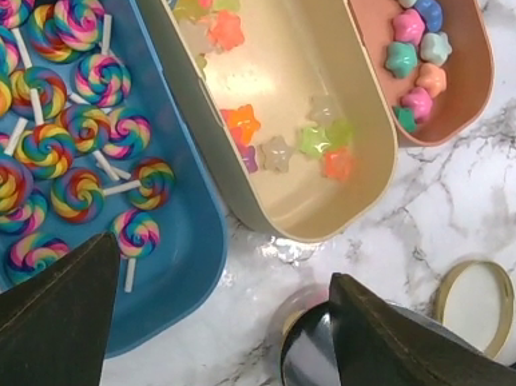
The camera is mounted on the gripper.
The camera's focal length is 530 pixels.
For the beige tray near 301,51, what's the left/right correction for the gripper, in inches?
Right 1.7 inches.

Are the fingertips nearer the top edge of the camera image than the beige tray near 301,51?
No.

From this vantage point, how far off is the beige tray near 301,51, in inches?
12.4 inches.

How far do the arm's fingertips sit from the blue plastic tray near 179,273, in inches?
5.2 inches.

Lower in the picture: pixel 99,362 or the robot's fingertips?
Pixel 99,362.

